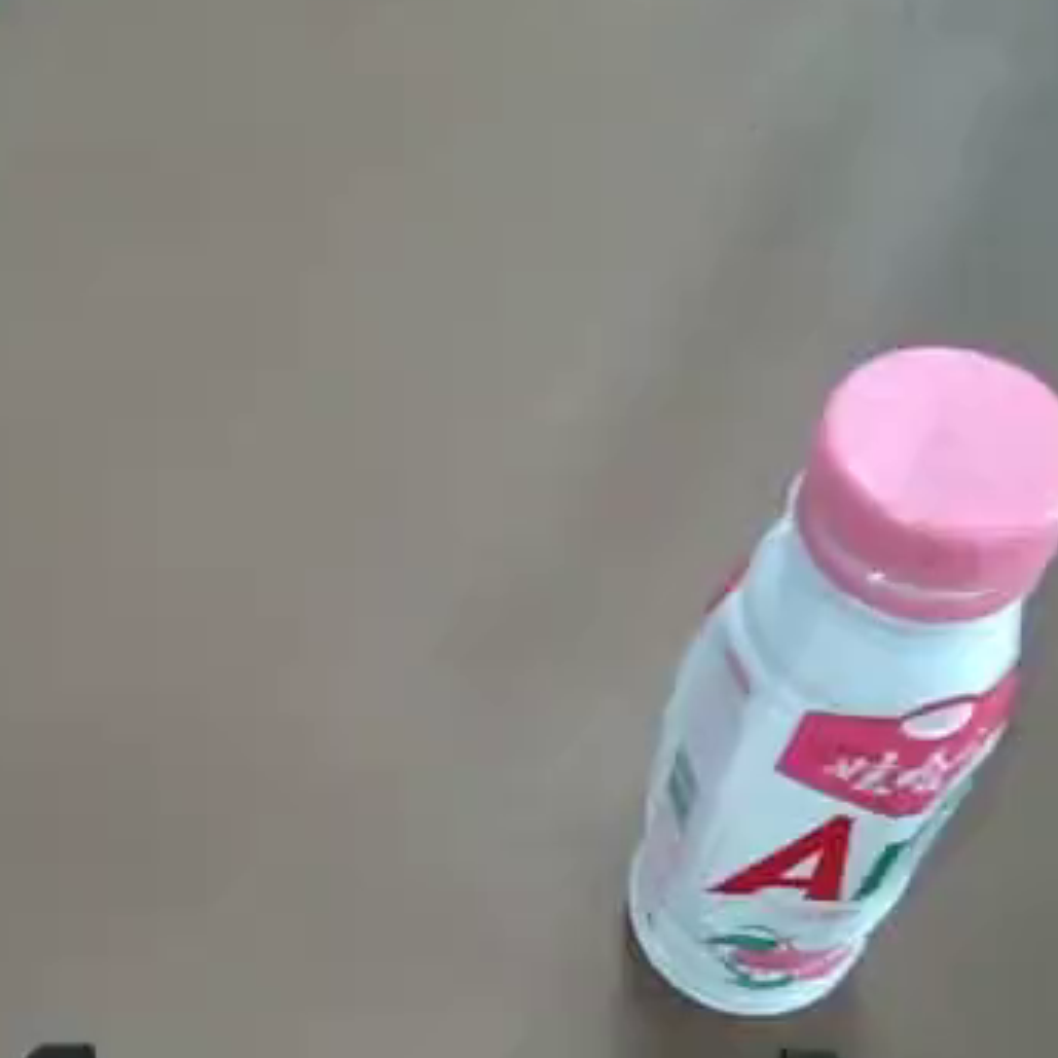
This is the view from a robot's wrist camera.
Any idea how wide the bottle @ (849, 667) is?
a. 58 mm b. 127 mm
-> a.
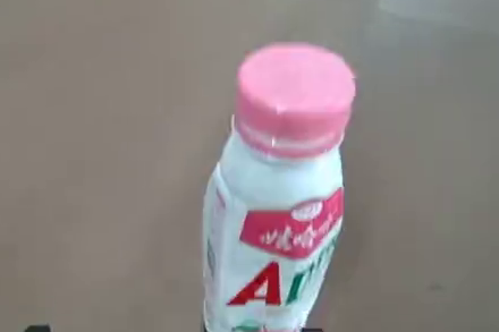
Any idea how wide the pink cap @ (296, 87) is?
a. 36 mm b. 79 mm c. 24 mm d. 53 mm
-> a.
